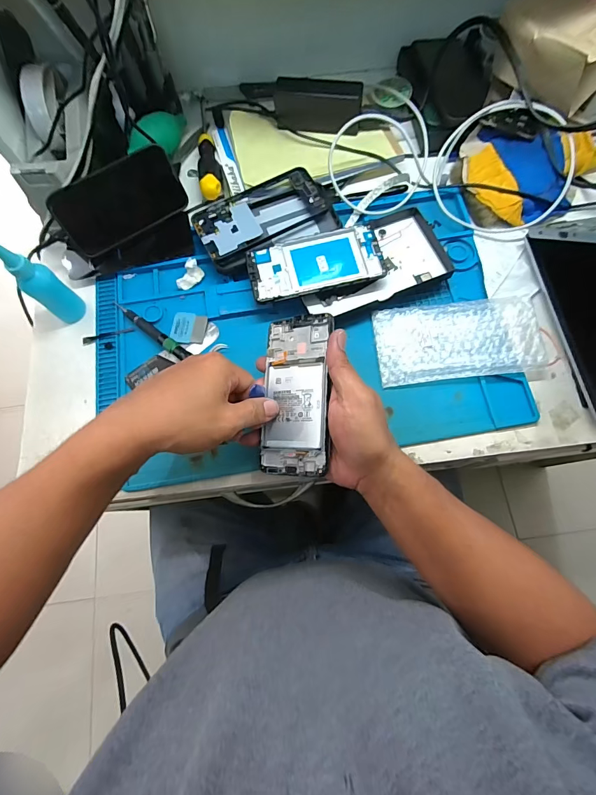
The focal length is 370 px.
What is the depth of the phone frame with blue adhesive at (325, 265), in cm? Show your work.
Edges: (249, 279), (380, 250)
Real size parallel to the image plane ≈ 15.6 cm
Apparent size = √((380 - 249)² + (279 - 250)²) = 134 px
Distance = focal length × real size / apparent size = 370 × 15.6 / 134 = 43.1 cm
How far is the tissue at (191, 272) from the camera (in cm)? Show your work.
Edges: (195, 258), (179, 289)
Real size parallel to the image plane ≈ 4.3 cm
Apparent size = √((195 - 179)² + (289 - 258)²) = 35 px
Distance = focal length × real size / apparent size = 370 × 4.3 / 35 = 45.5 cm
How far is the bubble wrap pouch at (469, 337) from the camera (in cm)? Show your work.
Edges: (376, 349), (541, 331)
Real size parallel to the image plane ≈ 18.7 cm
Apparent size = √((541 - 376)² + (349 - 331)²) = 166 px
Distance = focal length × real size / apparent size = 370 × 18.7 / 166 = 41.7 cm
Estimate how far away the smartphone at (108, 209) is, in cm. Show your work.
Edges: (61, 229), (173, 170)
Real size parallel to the image plane ≈ 15.2 cm
Apparent size = √((173 - 61)² + (229 - 170)²) = 127 px
Distance = focal length × real size / apparent size = 370 × 15.2 / 127 = 44.3 cm
